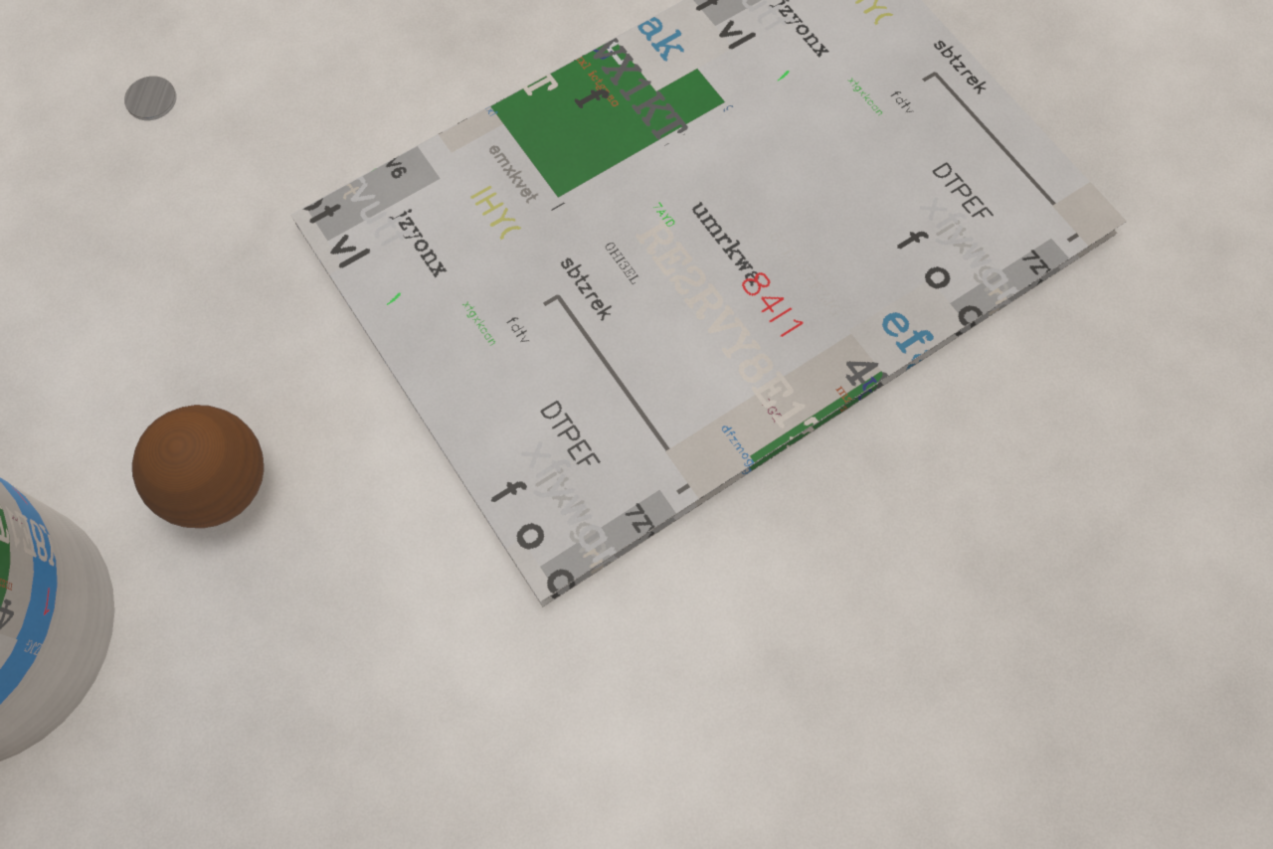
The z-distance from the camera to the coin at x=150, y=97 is 44.4 centimetres.
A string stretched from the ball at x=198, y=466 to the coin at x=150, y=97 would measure 17.3 centimetres.
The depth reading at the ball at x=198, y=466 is 35.4 centimetres.
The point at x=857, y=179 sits 42.2 centimetres from the camera.
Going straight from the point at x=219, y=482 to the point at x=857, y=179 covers 24.4 centimetres.
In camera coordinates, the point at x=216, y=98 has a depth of 44.6 centimetres.
